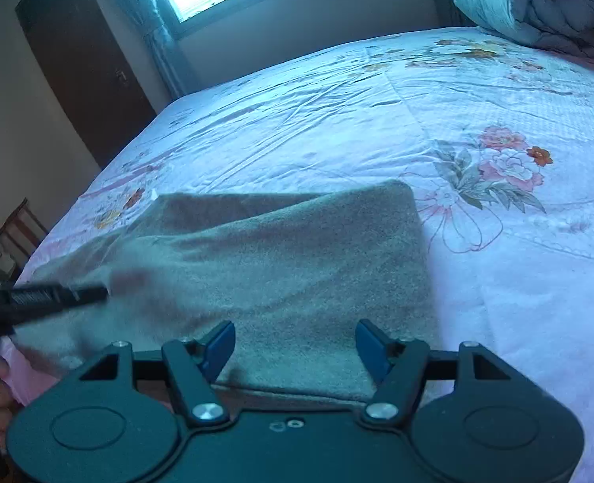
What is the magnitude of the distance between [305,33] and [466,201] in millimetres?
1642

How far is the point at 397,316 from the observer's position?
0.487ft

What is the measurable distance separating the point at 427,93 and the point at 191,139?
0.51m

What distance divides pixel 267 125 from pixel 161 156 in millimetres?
313

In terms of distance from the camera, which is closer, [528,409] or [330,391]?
[528,409]

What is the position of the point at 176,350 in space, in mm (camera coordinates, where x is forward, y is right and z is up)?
(83, -38, -34)

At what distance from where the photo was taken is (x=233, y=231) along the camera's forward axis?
247 mm

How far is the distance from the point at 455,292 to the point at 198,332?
16.5cm

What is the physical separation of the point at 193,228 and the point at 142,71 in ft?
6.54

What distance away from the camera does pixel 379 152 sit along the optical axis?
0.31 metres

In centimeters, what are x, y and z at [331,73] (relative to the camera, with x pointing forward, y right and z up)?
(64.6, 8.4, 41.8)

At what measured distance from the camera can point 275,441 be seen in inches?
1.82

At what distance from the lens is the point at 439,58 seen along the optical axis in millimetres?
526

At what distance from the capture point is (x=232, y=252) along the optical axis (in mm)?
237

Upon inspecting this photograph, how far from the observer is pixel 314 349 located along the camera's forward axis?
14.6cm

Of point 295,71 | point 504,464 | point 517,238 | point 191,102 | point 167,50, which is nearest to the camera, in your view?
point 504,464

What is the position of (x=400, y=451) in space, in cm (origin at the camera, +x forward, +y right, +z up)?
(4.2, 1.9, -3.8)

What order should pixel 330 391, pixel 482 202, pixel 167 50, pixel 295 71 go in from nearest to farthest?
pixel 330 391 → pixel 482 202 → pixel 295 71 → pixel 167 50

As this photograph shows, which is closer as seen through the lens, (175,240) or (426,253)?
(426,253)

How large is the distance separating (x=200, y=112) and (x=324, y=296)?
89.6cm

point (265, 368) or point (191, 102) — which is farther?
point (191, 102)

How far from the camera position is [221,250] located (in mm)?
239

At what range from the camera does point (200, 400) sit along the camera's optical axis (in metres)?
0.06
